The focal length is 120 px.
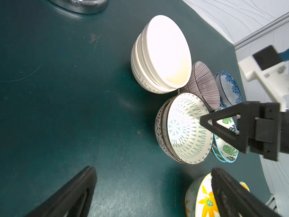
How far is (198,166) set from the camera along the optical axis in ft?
0.966

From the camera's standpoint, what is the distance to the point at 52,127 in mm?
170

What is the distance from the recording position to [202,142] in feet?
0.766

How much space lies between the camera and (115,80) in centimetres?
22.7

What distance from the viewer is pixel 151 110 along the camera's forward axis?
0.256m

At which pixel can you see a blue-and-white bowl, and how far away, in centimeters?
[229,88], 35.1 centimeters

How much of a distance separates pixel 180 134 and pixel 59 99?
215 mm

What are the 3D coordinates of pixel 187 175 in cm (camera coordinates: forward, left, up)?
(27.2, -10.0, -14.3)

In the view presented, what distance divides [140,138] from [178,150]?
3.00 inches

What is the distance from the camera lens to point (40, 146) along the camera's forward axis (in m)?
0.161

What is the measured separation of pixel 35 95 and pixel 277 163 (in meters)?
0.831

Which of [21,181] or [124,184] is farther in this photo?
[124,184]

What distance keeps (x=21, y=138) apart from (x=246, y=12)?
2.645ft

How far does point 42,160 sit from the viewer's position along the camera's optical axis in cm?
15.9

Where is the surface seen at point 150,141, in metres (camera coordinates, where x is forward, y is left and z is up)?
(0.239, -0.012, -0.060)

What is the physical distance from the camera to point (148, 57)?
17.4 centimetres

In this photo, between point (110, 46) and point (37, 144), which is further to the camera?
point (110, 46)

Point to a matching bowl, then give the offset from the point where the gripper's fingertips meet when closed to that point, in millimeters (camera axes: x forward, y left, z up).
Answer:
(157, 129), offset (113, -15, 14)

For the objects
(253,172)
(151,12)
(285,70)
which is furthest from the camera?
(253,172)
